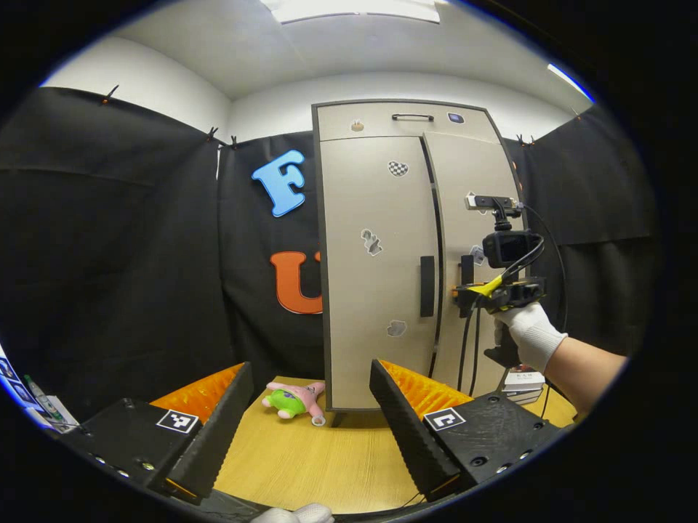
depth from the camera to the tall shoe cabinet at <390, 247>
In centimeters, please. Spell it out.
fifty-one centimetres
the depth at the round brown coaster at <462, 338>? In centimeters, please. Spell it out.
can't see any round brown coaster
